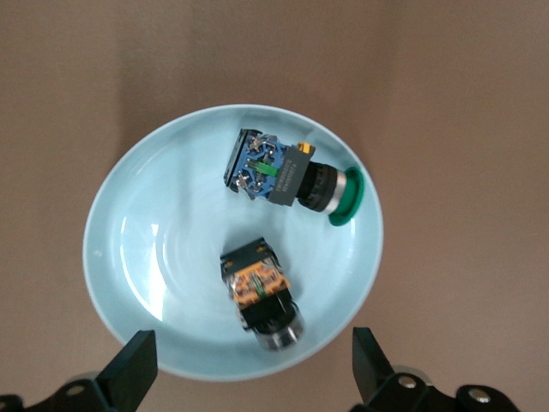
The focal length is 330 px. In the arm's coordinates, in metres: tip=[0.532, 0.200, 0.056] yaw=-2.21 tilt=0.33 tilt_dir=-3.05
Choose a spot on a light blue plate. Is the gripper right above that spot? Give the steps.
Light blue plate: at (164, 240)
Spot straight below the gripper: (244, 289)
Gap right in the picture ≈ -0.046 m
Gap up in the picture ≈ 0.027 m
Picture right, in the arm's axes = (cos(yaw), sin(yaw)) = (cos(-2.21), sin(-2.21)) = (-0.597, -0.803)
Picture up, in the arm's axes = (-sin(yaw), cos(yaw)) = (0.803, -0.597)
Move = gap right · picture right + gap up · picture up = -0.046 · (-0.597, -0.803) + 0.027 · (0.803, -0.597) = (0.049, 0.021) m
Target = tip + move = (0.532, 0.200) + (0.049, 0.021) = (0.581, 0.221) m
Distance to move = √(0.049² + 0.021²) = 0.053 m
Lined up (within 0.02 m)? 0.053 ≥ 0.02, so no
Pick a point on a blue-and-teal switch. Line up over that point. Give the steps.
Blue-and-teal switch: at (283, 177)
Spot straight below the gripper: (244, 289)
Gap right in the picture ≈ 0.024 m
Gap up in the picture ≈ 0.069 m
Picture right, in the arm's axes = (cos(yaw), sin(yaw)) = (cos(-2.21), sin(-2.21)) = (-0.597, -0.803)
Picture up, in the arm's axes = (-sin(yaw), cos(yaw)) = (0.803, -0.597)
Move = gap right · picture right + gap up · picture up = 0.024 · (-0.597, -0.803) + 0.069 · (0.803, -0.597) = (0.041, -0.060) m
Target = tip + move = (0.532, 0.200) + (0.041, -0.060) = (0.573, 0.140) m
Distance to move = √(0.041² + (-0.060)²) = 0.073 m
Lined up before moving (within 0.02 m)? 0.073 ≥ 0.02, so no
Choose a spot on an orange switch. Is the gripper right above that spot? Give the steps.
Orange switch: at (262, 294)
Spot straight below the gripper: (244, 289)
Gap right in the picture ≈ 0.011 m
Gap up in the picture ≈ -0.004 m
Picture right, in the arm's axes = (cos(yaw), sin(yaw)) = (cos(-2.21), sin(-2.21)) = (-0.597, -0.803)
Picture up, in the arm's axes = (-sin(yaw), cos(yaw)) = (0.803, -0.597)
Move = gap right · picture right + gap up · picture up = 0.011 · (-0.597, -0.803) + (-0.004) · (0.803, -0.597) = (-0.010, -0.006) m
Target = tip + move = (0.532, 0.200) + (-0.010, -0.006) = (0.522, 0.194) m
Distance to move = √((-0.010)² + (-0.006)²) = 0.012 m
Lined up (within 0.02 m)? 0.012 < 0.02, so yes
